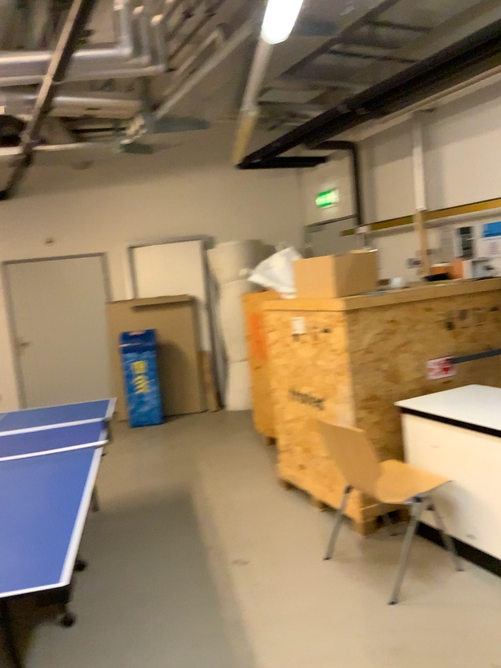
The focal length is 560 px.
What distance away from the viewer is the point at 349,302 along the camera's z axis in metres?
3.22

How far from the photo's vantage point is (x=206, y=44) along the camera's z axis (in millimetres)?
3309

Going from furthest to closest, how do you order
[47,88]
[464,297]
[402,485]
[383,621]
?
[47,88] > [464,297] > [402,485] > [383,621]

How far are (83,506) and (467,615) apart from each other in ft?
5.59

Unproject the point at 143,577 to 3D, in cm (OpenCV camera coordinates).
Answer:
(-57, 135, 301)

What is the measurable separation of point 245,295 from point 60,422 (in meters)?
1.49

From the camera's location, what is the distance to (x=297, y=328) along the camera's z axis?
3445 mm

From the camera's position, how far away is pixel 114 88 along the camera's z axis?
4172mm

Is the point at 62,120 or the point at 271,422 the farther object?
the point at 62,120

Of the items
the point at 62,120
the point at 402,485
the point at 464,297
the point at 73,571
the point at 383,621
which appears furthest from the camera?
the point at 62,120

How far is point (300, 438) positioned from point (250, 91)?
7.19ft

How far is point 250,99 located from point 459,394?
225 centimetres

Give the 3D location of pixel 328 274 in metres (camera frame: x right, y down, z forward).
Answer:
(0.47, -0.31, 3.34)

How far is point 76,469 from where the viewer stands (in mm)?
2578

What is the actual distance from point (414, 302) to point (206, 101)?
2033 millimetres

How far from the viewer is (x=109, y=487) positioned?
14.3 feet

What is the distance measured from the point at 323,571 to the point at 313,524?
1.78 ft

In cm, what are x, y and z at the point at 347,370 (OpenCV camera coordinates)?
(56, 25, 321)

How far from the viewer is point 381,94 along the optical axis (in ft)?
13.9

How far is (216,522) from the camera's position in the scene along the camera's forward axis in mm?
3605

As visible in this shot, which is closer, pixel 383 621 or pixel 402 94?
pixel 383 621

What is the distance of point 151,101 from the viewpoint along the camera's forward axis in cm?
453

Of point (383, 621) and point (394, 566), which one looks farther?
point (394, 566)
